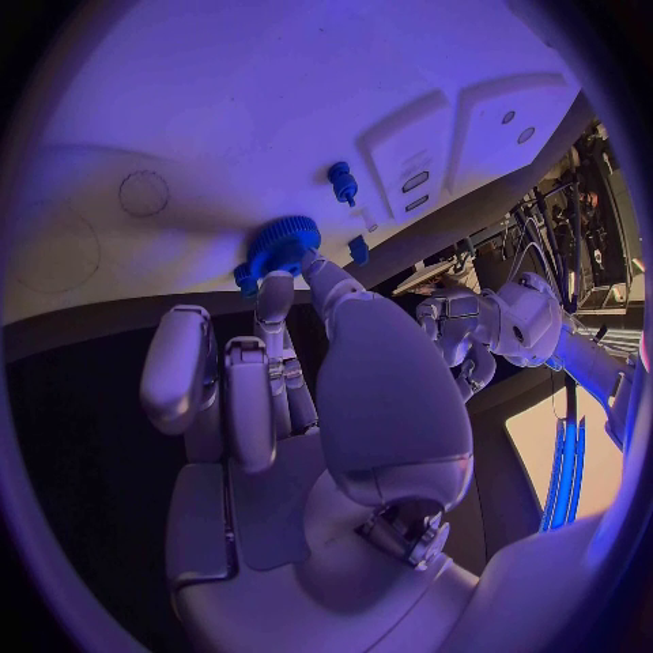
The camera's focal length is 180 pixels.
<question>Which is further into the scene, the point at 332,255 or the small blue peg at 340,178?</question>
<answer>the point at 332,255</answer>
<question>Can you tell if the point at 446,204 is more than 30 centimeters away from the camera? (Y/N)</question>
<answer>N</answer>
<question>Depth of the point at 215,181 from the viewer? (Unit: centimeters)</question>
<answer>6.5 centimeters</answer>
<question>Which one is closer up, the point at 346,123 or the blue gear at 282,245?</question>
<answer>the point at 346,123</answer>
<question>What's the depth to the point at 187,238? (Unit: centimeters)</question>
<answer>8.5 centimeters</answer>
